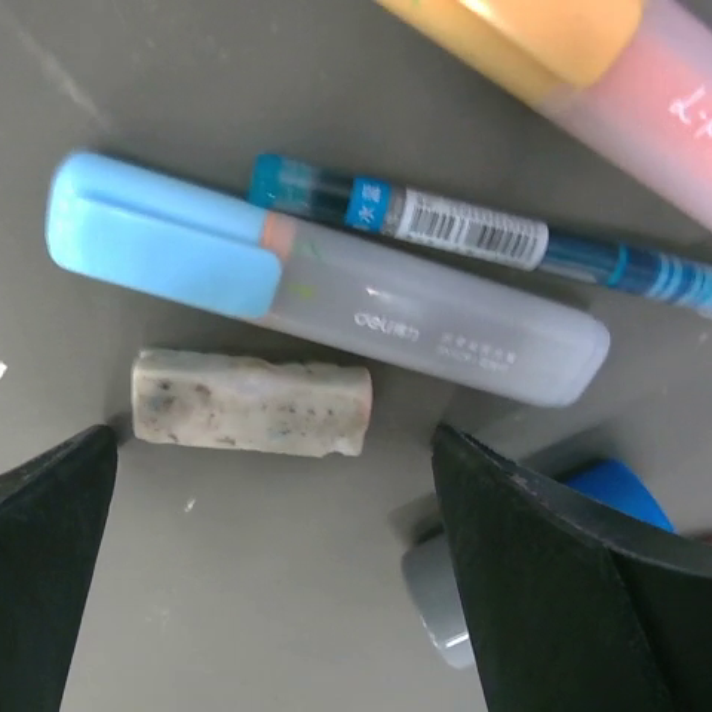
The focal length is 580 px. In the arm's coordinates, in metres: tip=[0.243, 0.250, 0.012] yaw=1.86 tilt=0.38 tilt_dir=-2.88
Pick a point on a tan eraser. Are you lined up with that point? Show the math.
Tan eraser: at (193, 399)
Going straight down, the gripper lands at: (273, 439)
Offset right in the picture ≈ -0.018 m
Offset up in the picture ≈ 0.016 m
Picture right, in the arm's axes = (cos(yaw), sin(yaw)) = (cos(1.86), sin(1.86)) = (-0.285, 0.958)
Picture up, in the arm's axes = (-sin(yaw), cos(yaw)) = (-0.958, -0.285)
Move = offset right · picture right + offset up · picture up = -0.018 · (-0.285, 0.958) + 0.016 · (-0.958, -0.285) = (-0.010, -0.022) m
Goal = tip + move = (0.243, 0.250) + (-0.010, -0.022) = (0.233, 0.228) m
Distance to move = √((-0.010)² + (-0.022)²) = 0.024 m
Lined up (within 0.02 m)? 0.024 ≥ 0.02, so no
